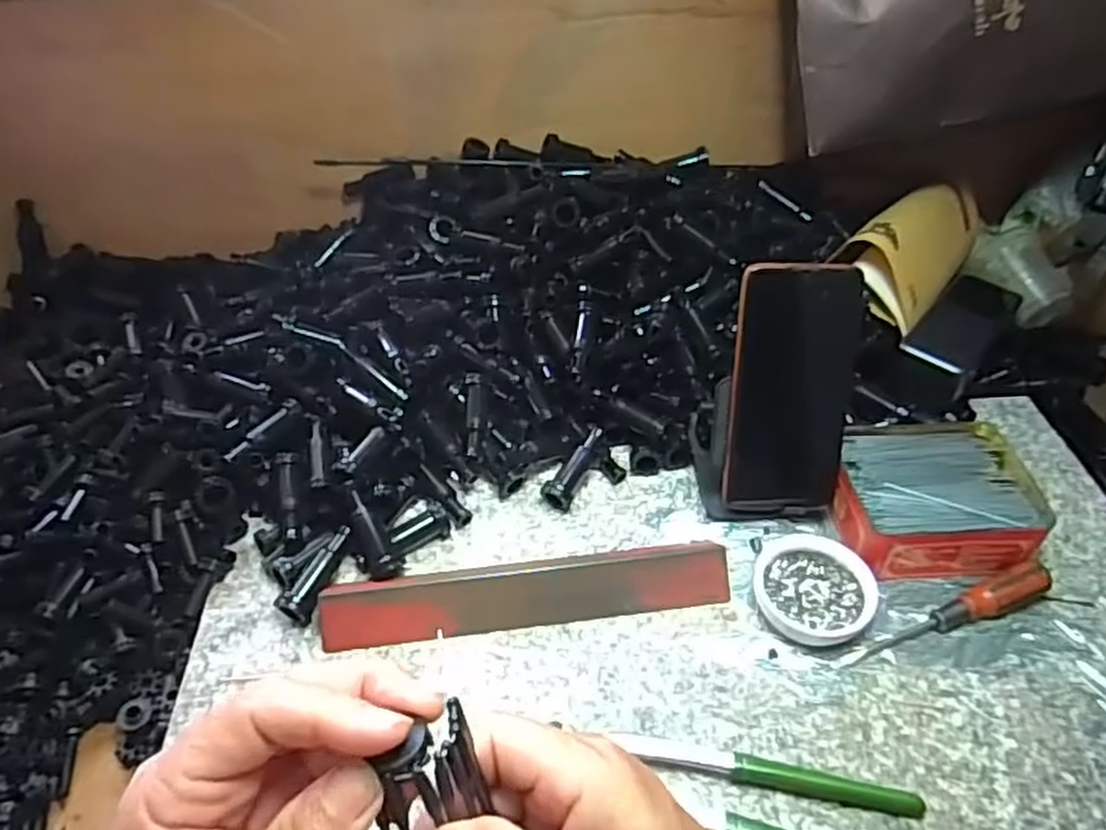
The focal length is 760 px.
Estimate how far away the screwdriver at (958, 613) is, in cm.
47.2
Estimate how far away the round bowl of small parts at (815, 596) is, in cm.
48.6
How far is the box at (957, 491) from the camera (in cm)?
52.6
